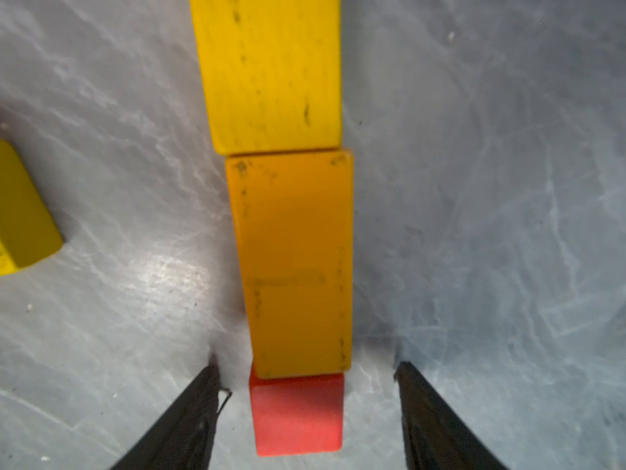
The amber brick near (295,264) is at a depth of 68 millimeters.
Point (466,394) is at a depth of 108 millimeters.
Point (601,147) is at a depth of 77 millimeters.
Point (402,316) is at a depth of 93 millimeters.
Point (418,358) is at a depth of 100 millimeters.
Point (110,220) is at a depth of 75 millimeters.
